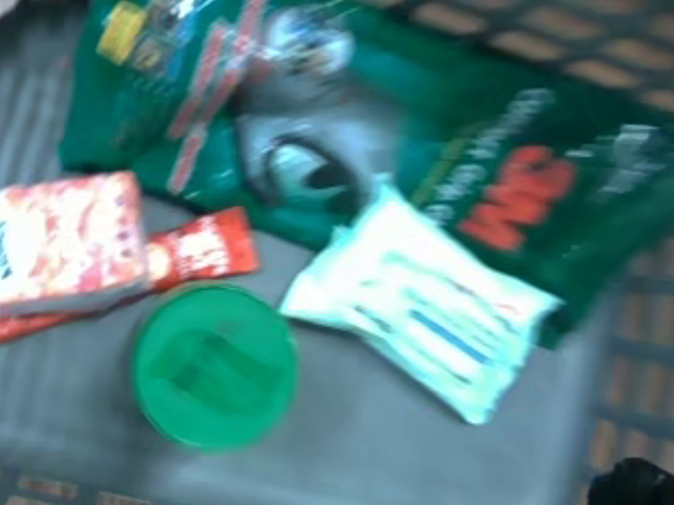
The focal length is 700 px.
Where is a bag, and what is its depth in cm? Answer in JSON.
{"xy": [267, 97], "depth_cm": 30.1}
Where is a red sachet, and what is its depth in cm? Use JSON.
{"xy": [207, 250], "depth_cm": 34.4}
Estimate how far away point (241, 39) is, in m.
0.275
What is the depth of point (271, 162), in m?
0.328
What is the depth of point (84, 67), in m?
0.290
